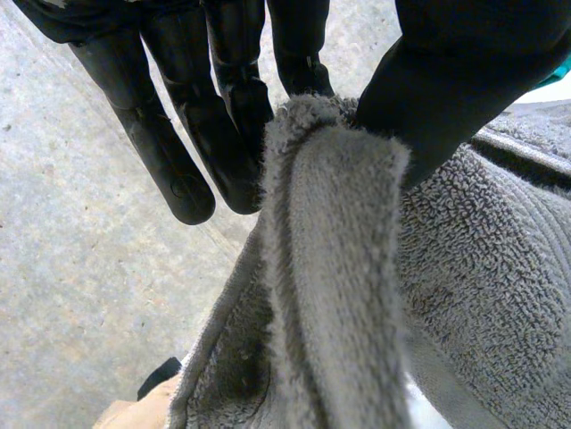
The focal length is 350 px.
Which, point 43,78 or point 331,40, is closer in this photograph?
point 43,78

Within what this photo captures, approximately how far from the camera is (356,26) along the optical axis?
0.883 metres

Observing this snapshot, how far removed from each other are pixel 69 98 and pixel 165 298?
0.391 meters

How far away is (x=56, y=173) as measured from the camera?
590mm

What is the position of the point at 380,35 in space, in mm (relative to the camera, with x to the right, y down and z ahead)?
(247, -478, 914)

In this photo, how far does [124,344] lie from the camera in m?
0.616

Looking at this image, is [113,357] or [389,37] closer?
[113,357]

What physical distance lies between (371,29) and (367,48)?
0.196 feet

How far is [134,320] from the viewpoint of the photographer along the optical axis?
626mm

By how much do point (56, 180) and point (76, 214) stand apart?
0.212 ft

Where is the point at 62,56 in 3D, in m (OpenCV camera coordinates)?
(-0.390, -0.280, 0.605)

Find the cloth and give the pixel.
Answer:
(339, 269)

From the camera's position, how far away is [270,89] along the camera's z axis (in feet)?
2.517

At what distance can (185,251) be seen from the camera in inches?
26.44

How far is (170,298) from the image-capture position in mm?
655

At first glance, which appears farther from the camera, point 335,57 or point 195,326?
point 335,57

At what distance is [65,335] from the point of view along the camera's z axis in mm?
580

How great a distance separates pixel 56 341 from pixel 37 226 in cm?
19.3
